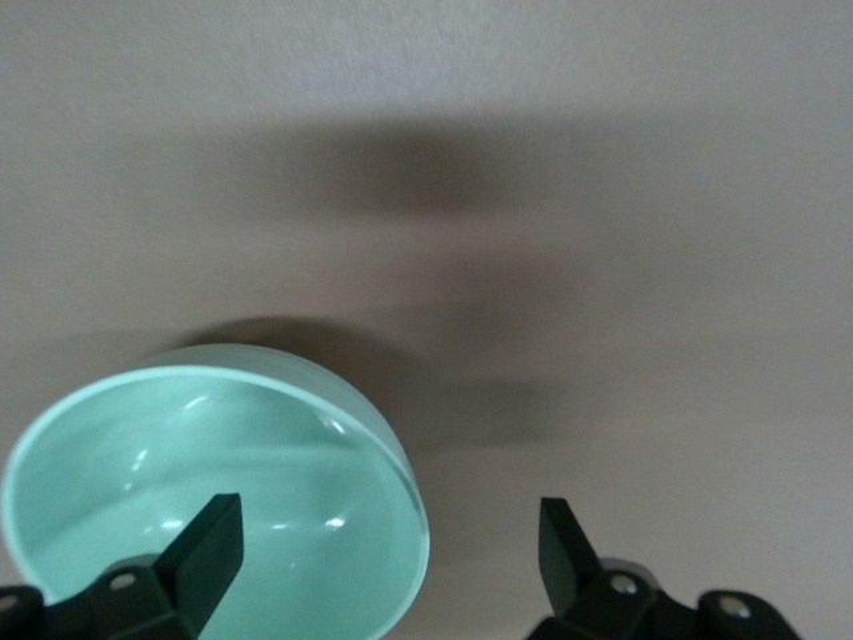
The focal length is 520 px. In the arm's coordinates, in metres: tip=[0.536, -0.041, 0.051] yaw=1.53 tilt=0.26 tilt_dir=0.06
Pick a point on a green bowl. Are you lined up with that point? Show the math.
Green bowl: pixel (123, 460)
Going straight down, the gripper lands at: (398, 420)
Error right in the image: about -0.103 m
Error up in the image: about -0.001 m
Image right, in the arm's axes = (cos(yaw), sin(yaw)) = (cos(1.53), sin(1.53)) = (0.041, 0.999)
Image up, in the arm's axes = (-sin(yaw), cos(yaw)) = (-0.999, 0.041)
Move = error right * image right + error up * image up = -0.103 * (0.041, 0.999) + (-0.001) * (-0.999, 0.041) = (-0.003, -0.103) m
Target = tip + move = (0.536, -0.041) + (-0.003, -0.103) = (0.533, -0.144) m
Distance to move = sqrt((-0.003)^2 + (-0.103)^2) = 0.103 m
Lined up (within 0.02 m)? 0.103 >= 0.02, so no
